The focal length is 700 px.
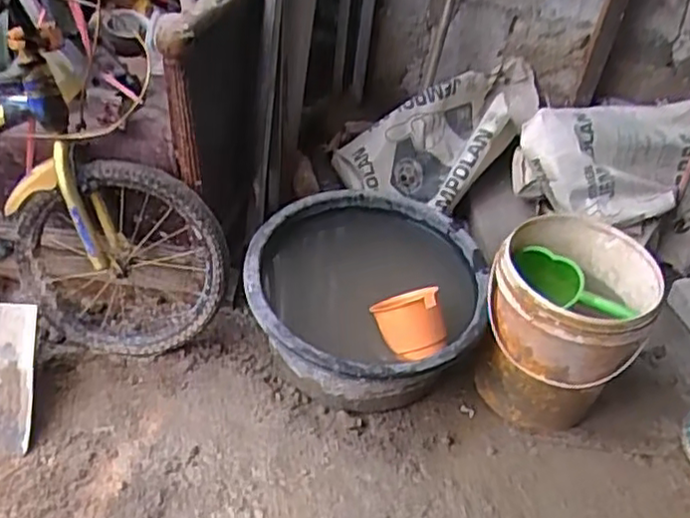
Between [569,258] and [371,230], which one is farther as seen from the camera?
[371,230]

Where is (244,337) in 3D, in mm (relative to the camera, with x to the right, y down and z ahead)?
(-231, 180, 1610)

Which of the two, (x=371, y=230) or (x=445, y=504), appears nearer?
(x=445, y=504)

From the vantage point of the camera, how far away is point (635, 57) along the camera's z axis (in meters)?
1.879

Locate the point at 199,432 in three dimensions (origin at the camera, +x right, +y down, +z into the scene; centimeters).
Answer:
(-29.7, 35.5, 143.0)

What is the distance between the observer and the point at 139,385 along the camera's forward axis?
1499 mm

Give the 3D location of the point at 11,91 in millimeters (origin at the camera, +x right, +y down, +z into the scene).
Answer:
(-616, -310, 1291)

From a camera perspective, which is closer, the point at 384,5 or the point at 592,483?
the point at 592,483

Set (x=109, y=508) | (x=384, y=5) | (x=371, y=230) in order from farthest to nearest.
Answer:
(x=384, y=5), (x=371, y=230), (x=109, y=508)

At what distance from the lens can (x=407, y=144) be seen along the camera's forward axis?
6.194ft

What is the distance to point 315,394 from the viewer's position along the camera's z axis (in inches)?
58.80

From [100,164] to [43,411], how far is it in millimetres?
545

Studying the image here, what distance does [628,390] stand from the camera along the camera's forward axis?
1604 mm

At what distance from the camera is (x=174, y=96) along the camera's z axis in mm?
1331

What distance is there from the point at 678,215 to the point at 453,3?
803 millimetres

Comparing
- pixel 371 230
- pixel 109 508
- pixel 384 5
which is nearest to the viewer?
pixel 109 508

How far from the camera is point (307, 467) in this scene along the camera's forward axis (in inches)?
54.67

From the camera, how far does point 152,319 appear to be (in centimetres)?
161.2

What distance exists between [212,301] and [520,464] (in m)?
0.718

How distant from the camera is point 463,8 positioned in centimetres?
185.5

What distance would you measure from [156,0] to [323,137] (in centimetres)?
75.8

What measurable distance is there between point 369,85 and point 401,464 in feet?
3.790

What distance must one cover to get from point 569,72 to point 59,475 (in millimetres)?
1622
